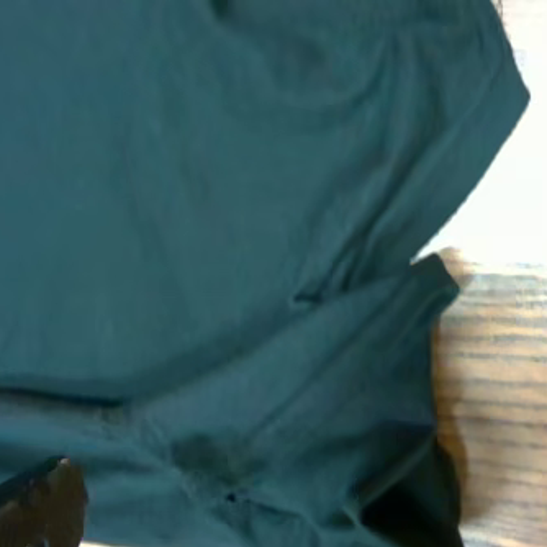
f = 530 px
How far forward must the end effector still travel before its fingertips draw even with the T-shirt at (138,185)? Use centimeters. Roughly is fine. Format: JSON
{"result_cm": 20}
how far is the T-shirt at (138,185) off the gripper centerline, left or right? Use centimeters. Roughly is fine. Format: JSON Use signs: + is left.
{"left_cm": 10}
